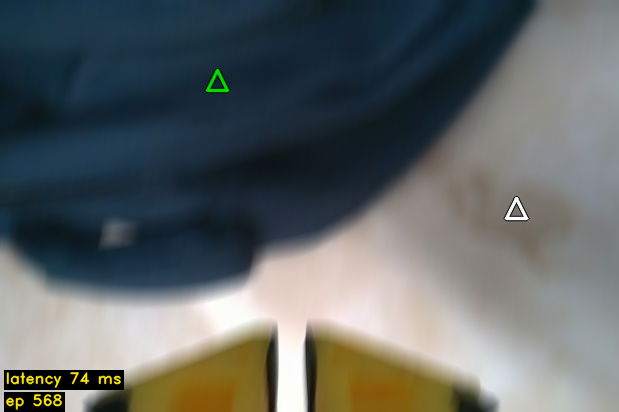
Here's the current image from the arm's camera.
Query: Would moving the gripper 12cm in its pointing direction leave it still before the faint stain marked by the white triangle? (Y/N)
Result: N
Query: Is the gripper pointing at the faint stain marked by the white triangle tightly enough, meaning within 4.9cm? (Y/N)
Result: N
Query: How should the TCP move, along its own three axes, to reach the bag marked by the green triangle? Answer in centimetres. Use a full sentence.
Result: Your fingertips get to the bag marked by the green triangle if you move the hand 2.1cm left, 5.2cm up and 5.2cm forward.
